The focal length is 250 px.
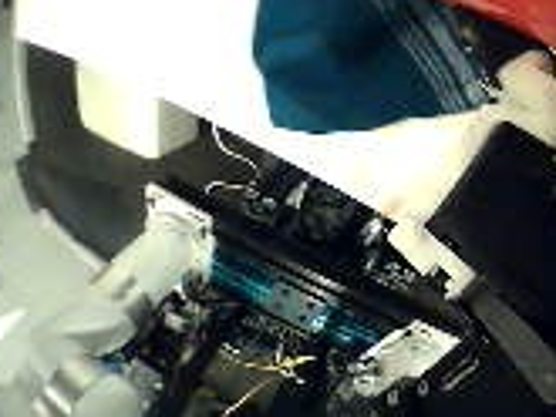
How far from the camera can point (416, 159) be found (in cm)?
28.6

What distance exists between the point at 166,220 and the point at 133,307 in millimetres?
151

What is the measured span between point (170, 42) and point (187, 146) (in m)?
0.967

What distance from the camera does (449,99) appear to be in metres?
0.209

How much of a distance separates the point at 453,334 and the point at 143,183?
177.2 centimetres

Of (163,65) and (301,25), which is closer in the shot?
(301,25)

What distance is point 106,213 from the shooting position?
6.783ft

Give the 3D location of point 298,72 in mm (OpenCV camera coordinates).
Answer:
(16, -138, 243)

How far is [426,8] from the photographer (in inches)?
6.53

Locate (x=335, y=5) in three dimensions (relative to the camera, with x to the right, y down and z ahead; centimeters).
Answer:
(3.9, -16.8, 17.4)

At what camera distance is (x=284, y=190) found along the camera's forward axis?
417mm

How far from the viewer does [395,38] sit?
0.657ft

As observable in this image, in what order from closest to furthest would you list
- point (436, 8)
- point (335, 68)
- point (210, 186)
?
point (436, 8) < point (335, 68) < point (210, 186)

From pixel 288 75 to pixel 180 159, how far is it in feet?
3.997

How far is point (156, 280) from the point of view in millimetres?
356

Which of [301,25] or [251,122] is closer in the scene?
[301,25]

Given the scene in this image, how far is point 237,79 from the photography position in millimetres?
334

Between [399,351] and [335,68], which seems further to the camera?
[399,351]

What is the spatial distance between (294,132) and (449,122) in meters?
0.195

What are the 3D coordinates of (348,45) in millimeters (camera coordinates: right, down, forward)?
(58, -150, 205)

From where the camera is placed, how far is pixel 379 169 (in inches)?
12.37

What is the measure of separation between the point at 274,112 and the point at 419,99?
0.169m

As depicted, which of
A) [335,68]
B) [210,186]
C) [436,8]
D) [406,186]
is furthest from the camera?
[210,186]
